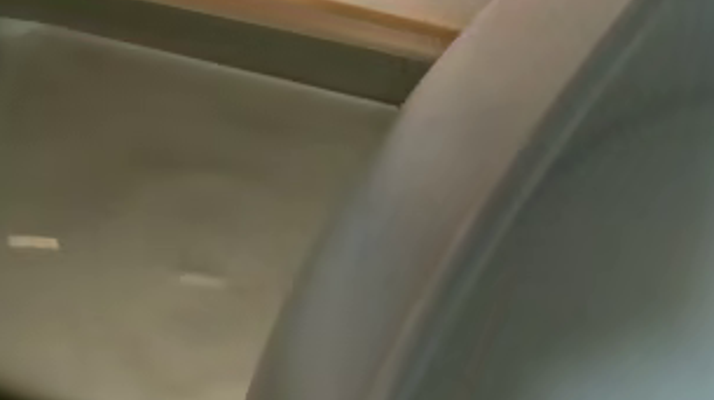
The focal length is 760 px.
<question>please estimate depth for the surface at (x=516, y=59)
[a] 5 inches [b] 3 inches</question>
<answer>[b]</answer>
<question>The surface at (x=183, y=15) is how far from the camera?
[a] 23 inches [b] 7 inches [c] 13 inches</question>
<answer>[c]</answer>
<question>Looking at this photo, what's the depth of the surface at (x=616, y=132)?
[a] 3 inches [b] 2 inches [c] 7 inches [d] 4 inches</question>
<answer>[d]</answer>
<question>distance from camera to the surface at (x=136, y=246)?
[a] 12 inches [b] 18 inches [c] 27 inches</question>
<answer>[a]</answer>
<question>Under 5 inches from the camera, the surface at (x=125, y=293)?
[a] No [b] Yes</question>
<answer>[a]</answer>
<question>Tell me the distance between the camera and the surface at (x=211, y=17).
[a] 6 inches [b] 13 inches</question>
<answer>[b]</answer>
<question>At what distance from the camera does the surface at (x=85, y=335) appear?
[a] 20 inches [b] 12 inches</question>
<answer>[b]</answer>
